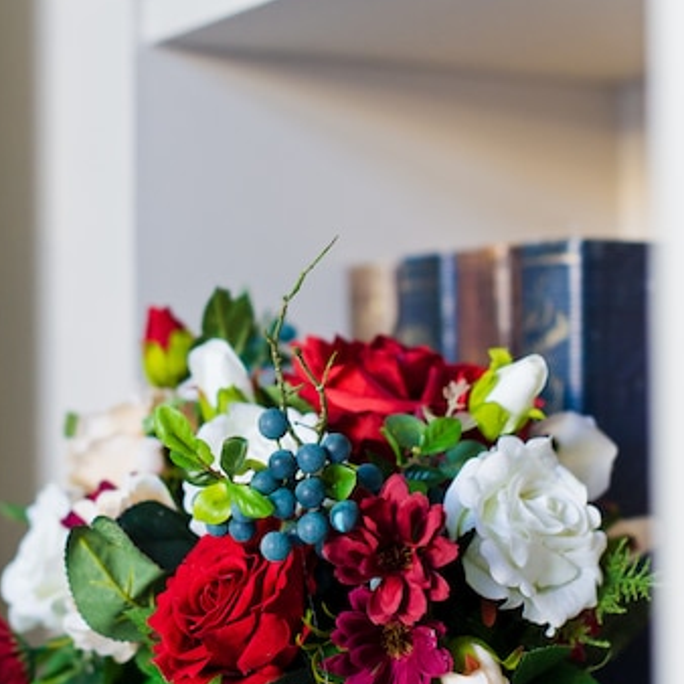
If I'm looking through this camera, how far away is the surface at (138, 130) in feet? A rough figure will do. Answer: 5 feet
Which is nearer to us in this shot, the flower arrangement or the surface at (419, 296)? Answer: The flower arrangement
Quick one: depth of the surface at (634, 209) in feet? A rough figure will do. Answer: 6 feet
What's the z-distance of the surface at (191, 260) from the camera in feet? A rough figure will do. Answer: 5 feet
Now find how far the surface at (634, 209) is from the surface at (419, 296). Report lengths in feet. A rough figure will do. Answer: 1 foot
